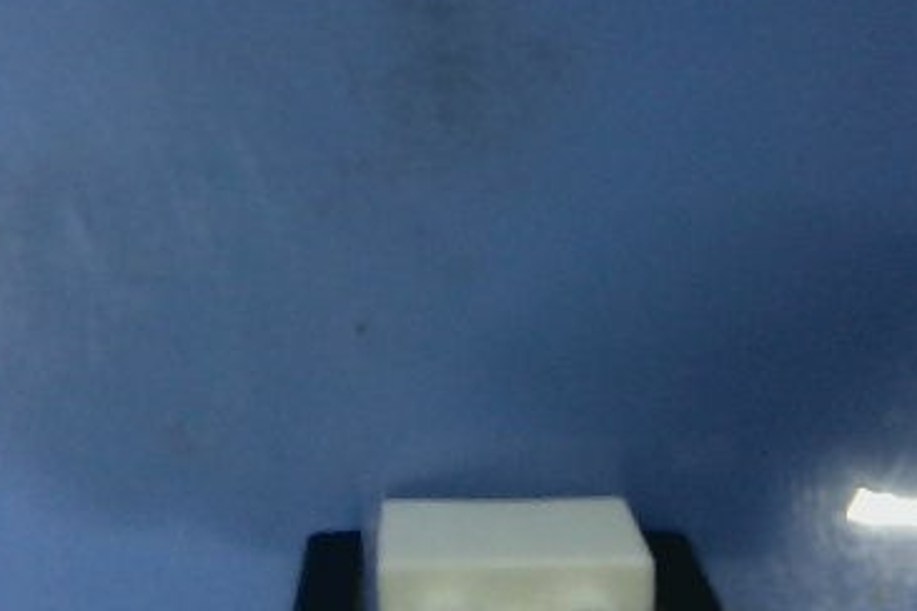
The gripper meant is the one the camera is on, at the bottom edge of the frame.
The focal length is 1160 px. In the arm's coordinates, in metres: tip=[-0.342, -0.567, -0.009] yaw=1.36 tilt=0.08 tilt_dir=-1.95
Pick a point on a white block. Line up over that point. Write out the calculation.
White block: at (514, 602)
Spot straight below the gripper: (507, 591)
Gap right in the image ≈ 0.001 m
Gap up in the image ≈ 0.008 m
Image right, in the arm's axes = (cos(yaw), sin(yaw)) = (cos(1.36), sin(1.36)) = (0.209, 0.978)
Image up, in the arm's axes = (-sin(yaw), cos(yaw)) = (-0.978, 0.209)
Move = gap right · image right + gap up · image up = 0.001 · (0.209, 0.978) + 0.008 · (-0.978, 0.209) = (-0.008, 0.003) m
New position = tip + move = (-0.342, -0.567) + (-0.008, 0.003) = (-0.350, -0.564) m
Length of the move = √((-0.008)² + 0.003²) = 0.009 m
Lined up before moving (within 0.02 m)? 0.009 < 0.02, so yes
